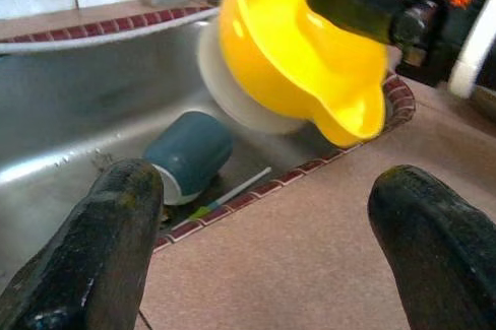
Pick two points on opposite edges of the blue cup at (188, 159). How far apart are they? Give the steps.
True size: about 7.3 cm
Edge pixels: (162, 133), (210, 180)
Size in pixels = sqrt((210 - 162)^2 + (180 - 133)^2) = 67 px
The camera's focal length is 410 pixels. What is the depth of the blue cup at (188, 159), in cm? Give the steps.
Distance = focal length * true size / size in pixels = 410 * 7.3 / 67 = 44.7 cm
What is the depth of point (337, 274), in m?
0.195
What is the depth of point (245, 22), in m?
0.214
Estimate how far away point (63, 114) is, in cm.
47.3
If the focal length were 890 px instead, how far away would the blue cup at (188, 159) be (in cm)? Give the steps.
Distance = focal length * true size / size in pixels = 890 * 7.3 / 67 = 97.0 cm
